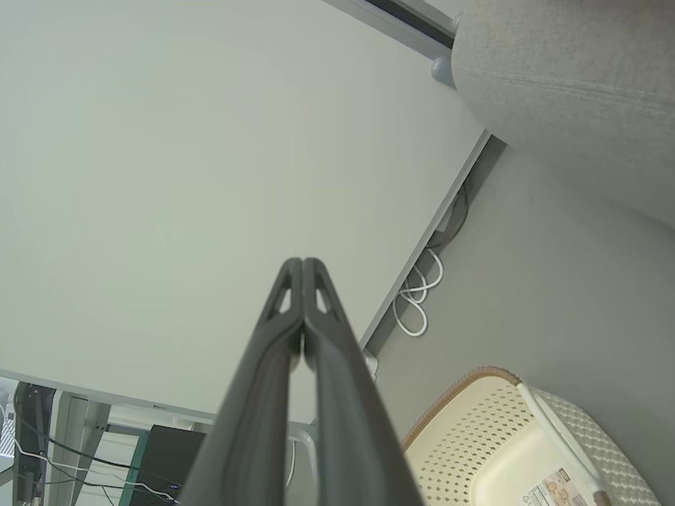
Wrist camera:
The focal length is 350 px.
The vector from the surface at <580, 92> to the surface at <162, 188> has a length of 62 cm.
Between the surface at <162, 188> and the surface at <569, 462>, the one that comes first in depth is the surface at <569, 462>.
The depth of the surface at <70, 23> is 48 cm.
